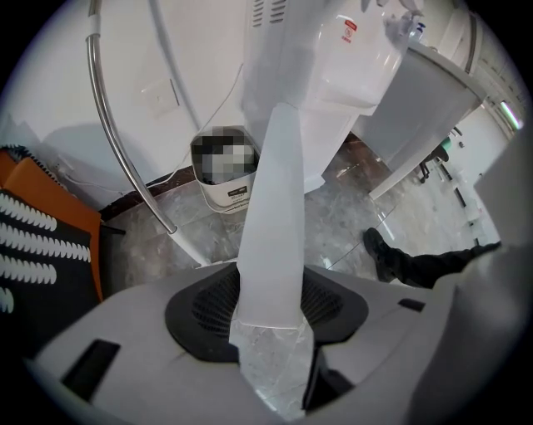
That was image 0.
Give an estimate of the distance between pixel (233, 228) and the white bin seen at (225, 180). 215 millimetres
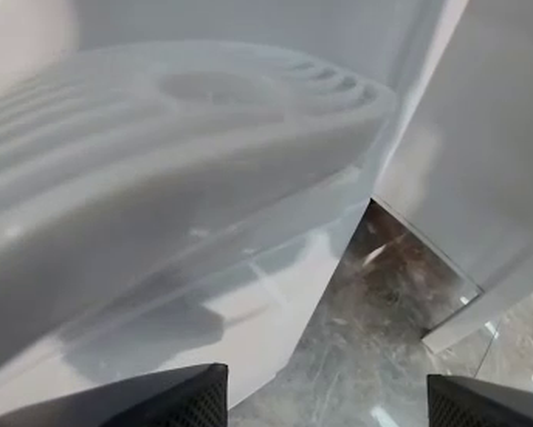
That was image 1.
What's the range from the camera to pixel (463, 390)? 41 millimetres
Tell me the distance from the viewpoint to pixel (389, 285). 539 millimetres
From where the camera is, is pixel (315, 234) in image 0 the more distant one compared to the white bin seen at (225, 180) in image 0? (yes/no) yes
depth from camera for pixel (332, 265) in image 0 446 millimetres
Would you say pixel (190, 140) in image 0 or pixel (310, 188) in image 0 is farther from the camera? pixel (310, 188) in image 0
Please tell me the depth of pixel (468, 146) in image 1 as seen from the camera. 294 millimetres
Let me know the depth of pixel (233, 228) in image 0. 478 millimetres
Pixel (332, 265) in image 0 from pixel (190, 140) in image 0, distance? 723 millimetres
